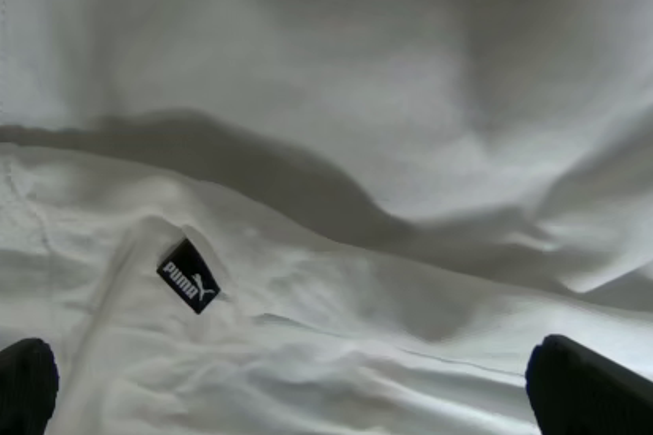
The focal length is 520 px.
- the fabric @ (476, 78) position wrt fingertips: right by 46 millimetres, up by 40 millimetres, forward by 55 millimetres
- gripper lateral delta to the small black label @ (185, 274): left by 30 millimetres
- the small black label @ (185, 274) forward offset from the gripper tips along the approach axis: 49 millimetres
